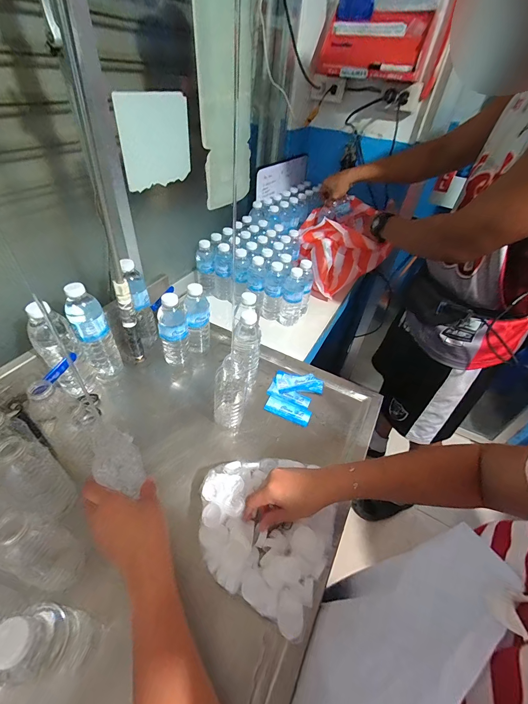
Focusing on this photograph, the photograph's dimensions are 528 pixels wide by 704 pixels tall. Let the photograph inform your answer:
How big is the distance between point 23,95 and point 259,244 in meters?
0.61

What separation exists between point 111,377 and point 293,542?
1.604 feet

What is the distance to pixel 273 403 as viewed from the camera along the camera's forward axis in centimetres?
64.9

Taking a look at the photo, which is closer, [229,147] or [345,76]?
[229,147]

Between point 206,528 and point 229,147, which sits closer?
point 206,528

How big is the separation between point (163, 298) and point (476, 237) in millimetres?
627

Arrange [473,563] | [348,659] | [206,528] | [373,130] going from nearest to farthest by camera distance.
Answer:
[473,563]
[348,659]
[206,528]
[373,130]

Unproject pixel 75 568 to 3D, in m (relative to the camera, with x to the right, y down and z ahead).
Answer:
(-0.257, 0.296, 0.414)

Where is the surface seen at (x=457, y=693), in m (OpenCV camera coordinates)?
(0.105, 0.185, 0.164)

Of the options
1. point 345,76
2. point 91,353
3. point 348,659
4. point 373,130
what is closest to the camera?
point 348,659

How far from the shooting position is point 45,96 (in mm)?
675

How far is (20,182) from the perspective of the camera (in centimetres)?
70.5

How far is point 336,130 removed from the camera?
3.709 ft

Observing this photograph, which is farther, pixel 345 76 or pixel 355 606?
pixel 345 76

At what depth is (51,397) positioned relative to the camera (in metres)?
0.44

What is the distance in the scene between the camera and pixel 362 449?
0.57m

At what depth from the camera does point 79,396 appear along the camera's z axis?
603 mm

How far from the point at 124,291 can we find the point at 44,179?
44.1 cm

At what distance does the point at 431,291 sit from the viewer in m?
0.79

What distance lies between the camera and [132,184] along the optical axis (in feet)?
2.15

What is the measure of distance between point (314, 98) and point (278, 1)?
262 mm

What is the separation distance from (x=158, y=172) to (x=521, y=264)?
0.80 m

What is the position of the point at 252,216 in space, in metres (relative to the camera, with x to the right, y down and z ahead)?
(-0.040, -0.471, 1.053)
